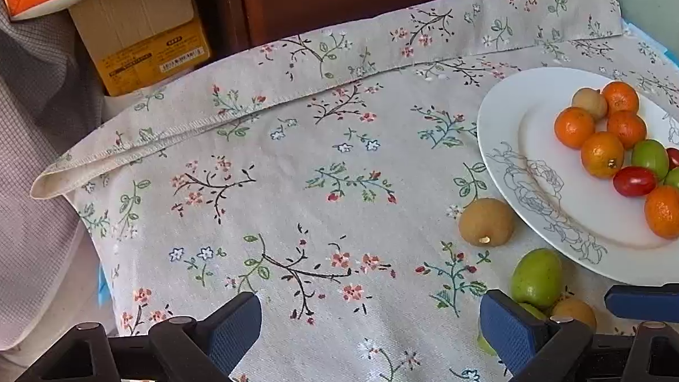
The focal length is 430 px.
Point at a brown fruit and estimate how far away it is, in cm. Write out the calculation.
Pixel: (486, 222)
Edge pixels: (484, 245), (490, 198)
Span in pixels = √((490 − 484)² + (245 − 198)²) = 47 px
Actual span ≈ 2.6 cm
Depth = focal length × actual span / span in pixels = 430 × 2.6 / 47 = 23.8 cm
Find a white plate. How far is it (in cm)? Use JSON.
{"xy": [600, 227], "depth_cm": 23.9}
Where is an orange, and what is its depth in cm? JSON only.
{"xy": [667, 211], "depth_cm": 21.8}
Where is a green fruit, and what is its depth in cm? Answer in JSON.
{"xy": [537, 284], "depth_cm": 19.8}
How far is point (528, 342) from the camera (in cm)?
10.5
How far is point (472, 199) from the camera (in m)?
0.26
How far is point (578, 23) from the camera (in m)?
0.39
